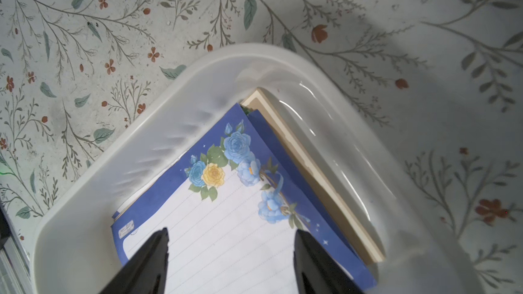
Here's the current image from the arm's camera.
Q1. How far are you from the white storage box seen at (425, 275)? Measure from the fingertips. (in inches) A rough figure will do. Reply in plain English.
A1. Estimated at 5 in.

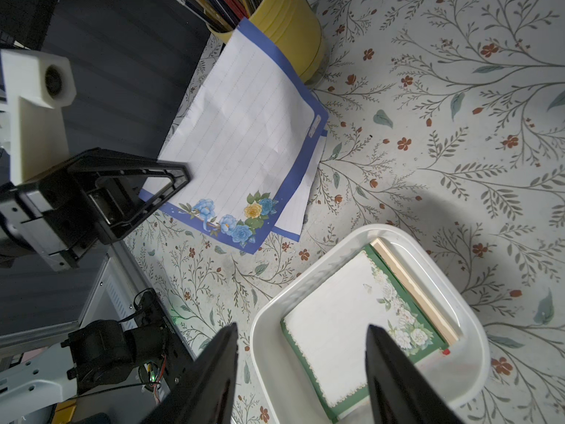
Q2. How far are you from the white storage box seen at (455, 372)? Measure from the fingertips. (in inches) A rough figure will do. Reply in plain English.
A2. Estimated at 9 in.

